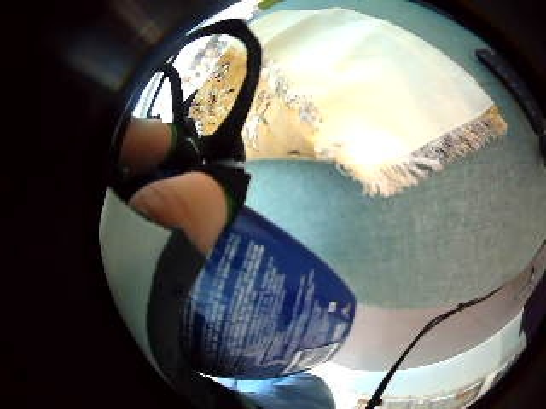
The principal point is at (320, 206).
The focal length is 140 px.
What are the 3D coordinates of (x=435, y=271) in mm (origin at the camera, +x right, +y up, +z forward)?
(101, -57, 85)

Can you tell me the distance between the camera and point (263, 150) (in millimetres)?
101

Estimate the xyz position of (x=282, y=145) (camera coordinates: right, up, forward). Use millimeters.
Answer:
(-25, 40, 85)

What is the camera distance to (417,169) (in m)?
0.07

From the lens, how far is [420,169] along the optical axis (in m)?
0.07

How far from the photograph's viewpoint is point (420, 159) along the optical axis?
69mm

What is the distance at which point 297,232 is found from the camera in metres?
0.15

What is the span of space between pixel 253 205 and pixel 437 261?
0.22 meters

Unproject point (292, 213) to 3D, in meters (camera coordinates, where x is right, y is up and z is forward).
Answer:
(-0.029, -0.008, 0.145)

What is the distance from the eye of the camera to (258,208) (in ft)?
0.59

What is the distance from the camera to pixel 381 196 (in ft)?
0.30

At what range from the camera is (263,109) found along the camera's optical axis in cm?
8.2

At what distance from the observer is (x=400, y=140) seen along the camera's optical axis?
0.07m
